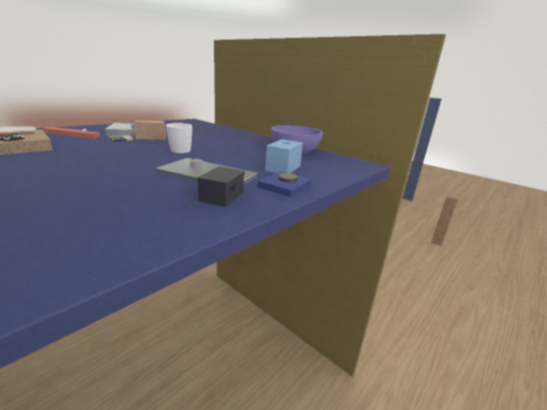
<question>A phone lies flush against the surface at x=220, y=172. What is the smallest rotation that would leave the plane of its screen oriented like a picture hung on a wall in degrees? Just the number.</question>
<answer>90</answer>
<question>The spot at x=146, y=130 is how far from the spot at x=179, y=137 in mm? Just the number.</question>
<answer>176</answer>
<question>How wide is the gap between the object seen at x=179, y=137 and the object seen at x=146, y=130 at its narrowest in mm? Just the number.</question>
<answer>98</answer>
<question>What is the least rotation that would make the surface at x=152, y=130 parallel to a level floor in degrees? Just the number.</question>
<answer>90</answer>
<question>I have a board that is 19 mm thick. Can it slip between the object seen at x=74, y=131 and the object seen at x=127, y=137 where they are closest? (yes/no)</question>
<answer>Yes.</answer>
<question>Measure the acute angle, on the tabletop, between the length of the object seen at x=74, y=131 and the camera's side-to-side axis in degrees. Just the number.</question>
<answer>11</answer>
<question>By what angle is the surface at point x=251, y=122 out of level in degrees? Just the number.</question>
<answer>90</answer>
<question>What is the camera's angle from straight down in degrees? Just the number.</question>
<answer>66</answer>
